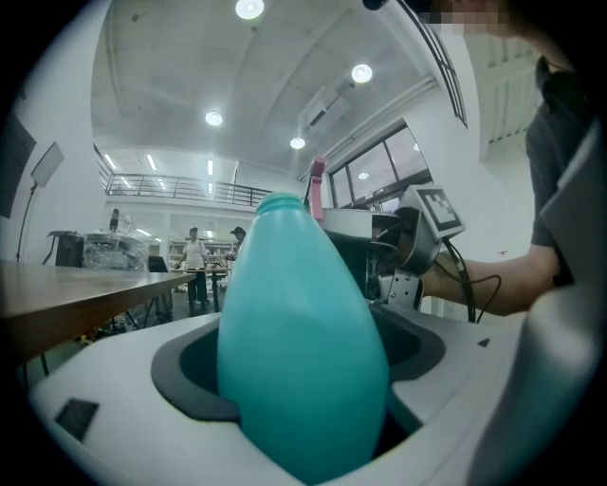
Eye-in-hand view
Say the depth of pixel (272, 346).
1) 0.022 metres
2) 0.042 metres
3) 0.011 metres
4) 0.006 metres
2
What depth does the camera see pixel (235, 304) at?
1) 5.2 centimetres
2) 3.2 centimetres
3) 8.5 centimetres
1
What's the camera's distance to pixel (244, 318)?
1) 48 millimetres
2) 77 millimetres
1
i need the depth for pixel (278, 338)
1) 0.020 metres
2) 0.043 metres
2
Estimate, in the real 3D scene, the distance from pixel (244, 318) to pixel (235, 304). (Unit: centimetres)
0.8 centimetres
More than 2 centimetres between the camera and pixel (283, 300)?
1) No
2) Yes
2
